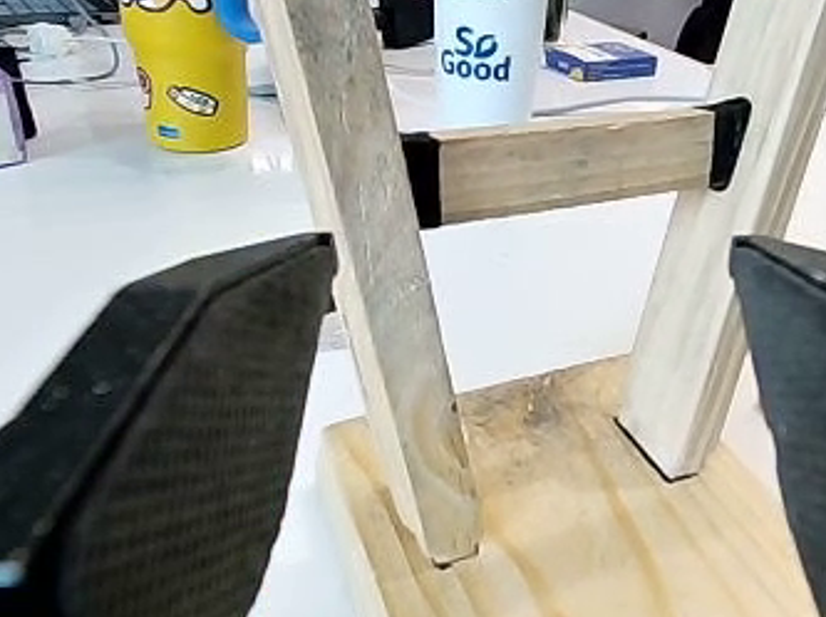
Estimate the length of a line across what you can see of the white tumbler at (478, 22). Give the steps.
True size ≈ 7.9 cm
Edge pixels: (435, 22), (544, 22)
Apparent size = 544 - 435 = 109 px
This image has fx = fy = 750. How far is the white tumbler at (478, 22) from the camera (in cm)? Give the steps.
Distance from the camera = focal length × true size / apparent size = 750 × 7.9 / 109 = 54.4 cm
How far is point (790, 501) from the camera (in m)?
0.084
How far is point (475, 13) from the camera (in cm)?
52.4
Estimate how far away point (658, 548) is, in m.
0.231
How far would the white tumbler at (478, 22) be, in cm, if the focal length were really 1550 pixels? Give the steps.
Distance from the camera = focal length × true size / apparent size = 1550 × 7.9 / 109 = 112.3 cm
